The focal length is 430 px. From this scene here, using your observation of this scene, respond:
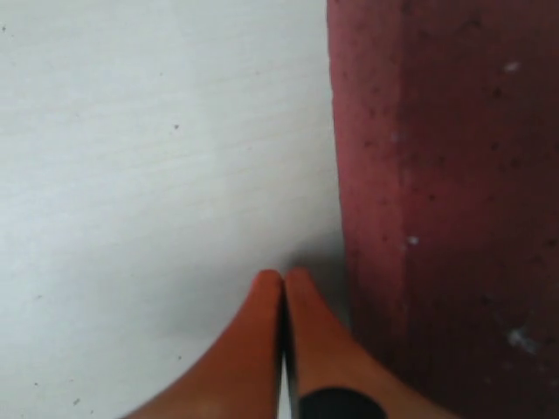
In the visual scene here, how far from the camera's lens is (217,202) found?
133 mm

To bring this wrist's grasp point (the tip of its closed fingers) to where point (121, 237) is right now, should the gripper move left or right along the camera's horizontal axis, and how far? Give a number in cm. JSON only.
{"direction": "left", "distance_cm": 4.9}

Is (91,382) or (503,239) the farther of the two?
(91,382)

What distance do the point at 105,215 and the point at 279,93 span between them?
6.4 cm

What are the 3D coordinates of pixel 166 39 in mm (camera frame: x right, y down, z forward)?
(-33, -44, 126)

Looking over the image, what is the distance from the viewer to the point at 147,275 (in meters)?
0.133

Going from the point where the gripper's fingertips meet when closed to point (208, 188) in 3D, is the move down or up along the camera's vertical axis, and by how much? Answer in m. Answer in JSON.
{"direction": "up", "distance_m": 0.032}

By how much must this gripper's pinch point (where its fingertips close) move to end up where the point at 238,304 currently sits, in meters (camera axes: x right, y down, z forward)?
(-0.014, 0.005, 0.018)

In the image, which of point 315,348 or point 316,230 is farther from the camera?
point 316,230

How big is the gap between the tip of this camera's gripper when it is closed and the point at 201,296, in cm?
3.1

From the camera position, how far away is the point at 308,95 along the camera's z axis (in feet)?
0.437

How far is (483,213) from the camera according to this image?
0.088 meters

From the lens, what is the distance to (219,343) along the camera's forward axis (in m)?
0.080

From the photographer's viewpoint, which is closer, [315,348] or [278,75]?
[315,348]

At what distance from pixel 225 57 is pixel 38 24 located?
2.05 inches

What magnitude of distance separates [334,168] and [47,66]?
8.9 centimetres

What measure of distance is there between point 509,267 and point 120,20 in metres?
0.118

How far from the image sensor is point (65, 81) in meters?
0.124

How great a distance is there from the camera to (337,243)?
0.140m

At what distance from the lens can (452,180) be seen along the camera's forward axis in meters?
0.087

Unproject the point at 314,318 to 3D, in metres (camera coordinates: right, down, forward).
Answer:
(0.007, 0.026, 0.089)

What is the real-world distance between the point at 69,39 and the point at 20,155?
3.6 cm

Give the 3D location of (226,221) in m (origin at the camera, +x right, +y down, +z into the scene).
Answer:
(-0.016, 0.010, 0.134)

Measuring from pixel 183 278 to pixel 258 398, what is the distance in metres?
0.077

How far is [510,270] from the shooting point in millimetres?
90
